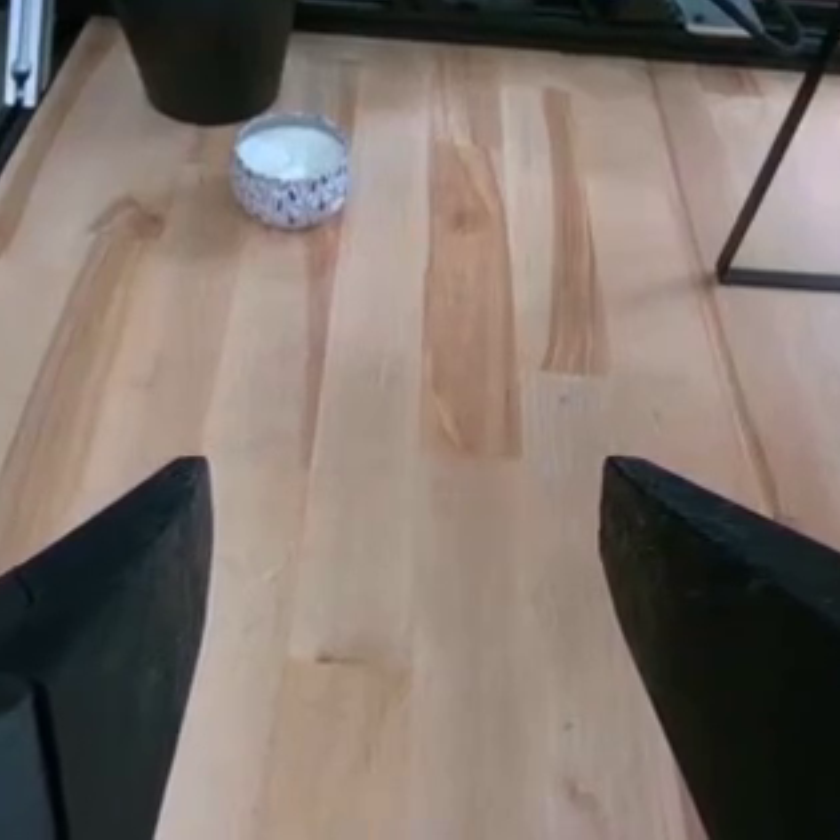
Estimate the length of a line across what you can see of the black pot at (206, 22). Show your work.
Physical size ≈ 9.5 cm
Edges: (109, 0), (290, 8)
Size in pixels = √((290 − 109)² + (8 − 0)²) = 181 px
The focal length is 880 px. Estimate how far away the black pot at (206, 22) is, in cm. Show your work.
Depth = focal length × physical size ÷ size in pixels = 880 × 9.5 ÷ 181 = 46.2 cm
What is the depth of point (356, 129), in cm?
50.7
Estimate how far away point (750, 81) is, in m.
0.56
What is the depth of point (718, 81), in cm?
55.7
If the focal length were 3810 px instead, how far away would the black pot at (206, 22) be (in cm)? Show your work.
Depth = focal length × physical size ÷ size in pixels = 3810 × 9.5 ÷ 181 = 200.0 cm
